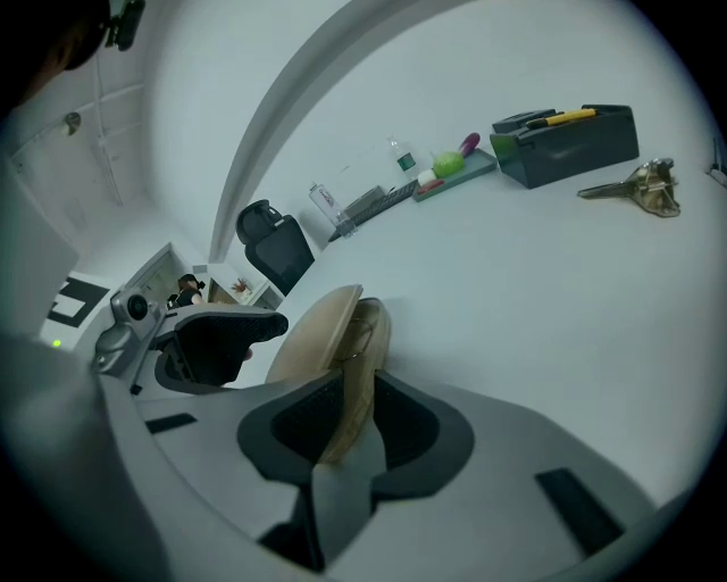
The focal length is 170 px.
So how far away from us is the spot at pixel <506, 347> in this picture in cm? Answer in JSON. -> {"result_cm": 9.3}
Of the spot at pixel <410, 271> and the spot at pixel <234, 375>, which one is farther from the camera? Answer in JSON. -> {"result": "spot at pixel <410, 271>"}
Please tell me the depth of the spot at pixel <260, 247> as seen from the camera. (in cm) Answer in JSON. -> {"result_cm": 71.4}
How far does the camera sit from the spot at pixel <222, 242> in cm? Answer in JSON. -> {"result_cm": 160.0}
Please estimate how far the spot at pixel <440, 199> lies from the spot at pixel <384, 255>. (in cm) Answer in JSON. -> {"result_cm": 19.6}
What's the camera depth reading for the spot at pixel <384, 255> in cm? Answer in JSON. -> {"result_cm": 31.7}
